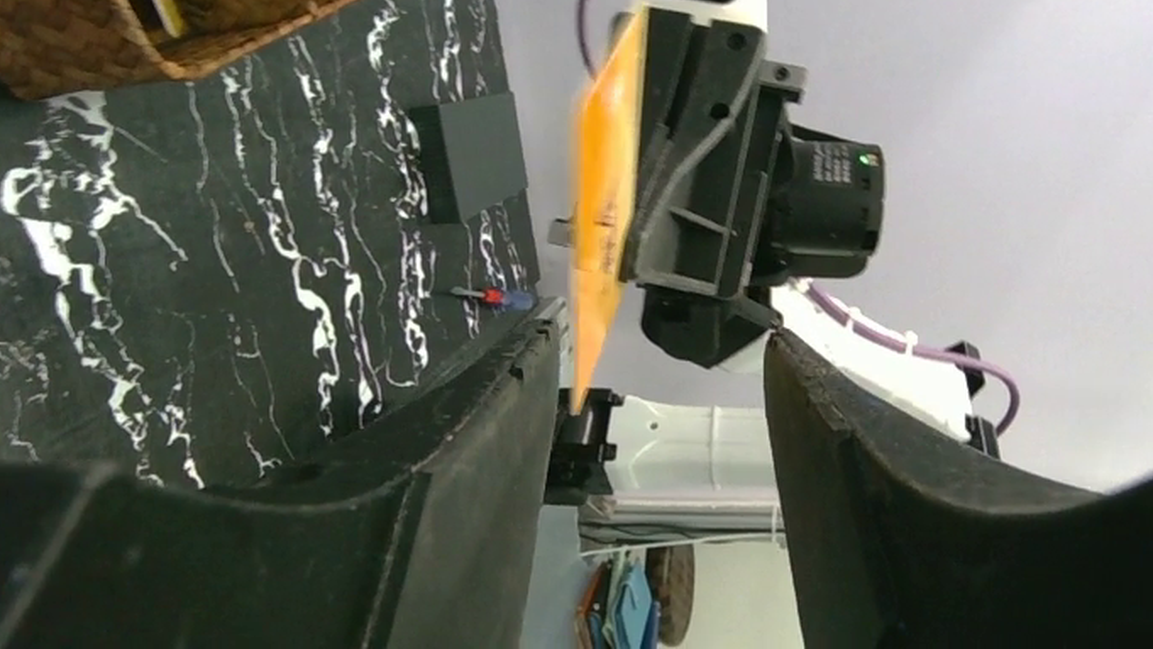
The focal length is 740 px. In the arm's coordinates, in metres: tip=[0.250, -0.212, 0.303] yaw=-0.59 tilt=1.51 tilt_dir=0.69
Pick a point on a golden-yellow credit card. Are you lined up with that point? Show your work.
Golden-yellow credit card: at (605, 165)
Where the gripper would land if lowered straight down: left of the image
Error right in the image ≈ -0.004 m
Error up in the image ≈ 0.038 m
Image right, in the arm's axes = (cos(yaw), sin(yaw)) = (cos(-0.59), sin(-0.59)) = (0.831, -0.556)
Image up, in the arm's axes = (-sin(yaw), cos(yaw)) = (0.556, 0.831)
Move = error right × image right + error up × image up = -0.004 × (0.831, -0.556) + 0.038 × (0.556, 0.831) = (0.018, 0.034) m
Goal = tip + move = (0.250, -0.212) + (0.018, 0.034) = (0.268, -0.178) m
Distance to move = √(0.018² + 0.034²) = 0.038 m
Lined up (within 0.02 m)? 0.038 ≥ 0.02, so no
